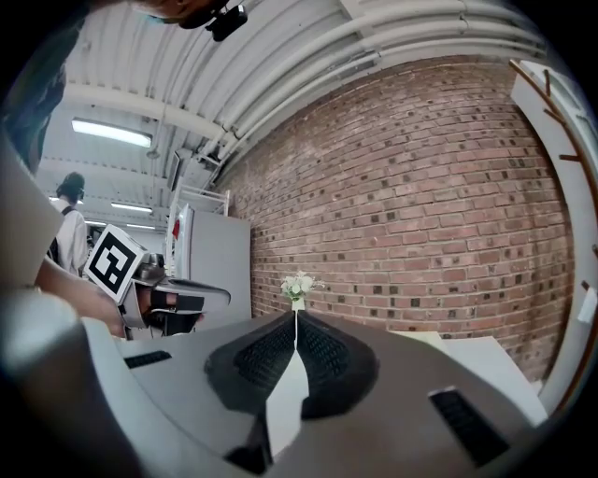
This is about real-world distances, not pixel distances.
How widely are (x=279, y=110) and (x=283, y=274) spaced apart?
1.53 m

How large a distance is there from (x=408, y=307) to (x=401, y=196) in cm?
52.0

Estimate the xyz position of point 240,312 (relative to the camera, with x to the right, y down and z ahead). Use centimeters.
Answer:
(-46.7, 57.6, 101.2)

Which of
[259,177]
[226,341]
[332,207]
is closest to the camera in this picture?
[226,341]

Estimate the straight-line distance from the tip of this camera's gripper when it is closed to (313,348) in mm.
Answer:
36

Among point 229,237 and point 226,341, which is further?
point 229,237

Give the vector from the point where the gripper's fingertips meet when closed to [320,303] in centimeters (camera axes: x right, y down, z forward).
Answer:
(13.3, 32.5, 68.6)

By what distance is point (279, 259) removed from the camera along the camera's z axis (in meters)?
1.03

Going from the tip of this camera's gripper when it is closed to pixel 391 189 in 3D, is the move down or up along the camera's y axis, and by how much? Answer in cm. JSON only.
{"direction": "up", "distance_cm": 30.7}

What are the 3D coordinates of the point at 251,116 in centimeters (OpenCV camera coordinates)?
(-44.2, -117.3, 103.4)

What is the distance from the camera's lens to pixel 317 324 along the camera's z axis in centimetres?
8.4

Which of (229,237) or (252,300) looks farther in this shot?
(252,300)

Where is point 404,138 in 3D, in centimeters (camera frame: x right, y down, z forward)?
(56.0, -54.3, 54.7)

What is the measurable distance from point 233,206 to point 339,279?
1.46m

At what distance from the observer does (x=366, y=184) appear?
0.68m

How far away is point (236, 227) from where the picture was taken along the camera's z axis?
42.18 inches

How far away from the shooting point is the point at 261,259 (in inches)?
45.68

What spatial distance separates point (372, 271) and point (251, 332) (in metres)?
0.69

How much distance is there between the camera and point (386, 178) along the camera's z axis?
61.6 centimetres

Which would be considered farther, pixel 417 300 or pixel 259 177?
pixel 259 177

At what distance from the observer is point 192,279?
2.504 feet

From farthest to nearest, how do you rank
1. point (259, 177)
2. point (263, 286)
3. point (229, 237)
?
point (259, 177)
point (263, 286)
point (229, 237)

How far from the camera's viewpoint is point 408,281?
0.53m

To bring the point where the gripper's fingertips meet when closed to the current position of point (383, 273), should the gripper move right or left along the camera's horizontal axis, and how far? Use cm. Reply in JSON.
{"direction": "right", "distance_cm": 41.0}

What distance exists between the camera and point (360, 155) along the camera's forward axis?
0.70 metres

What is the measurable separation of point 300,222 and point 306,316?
856 millimetres

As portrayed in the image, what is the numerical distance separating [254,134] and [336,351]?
1.94 m
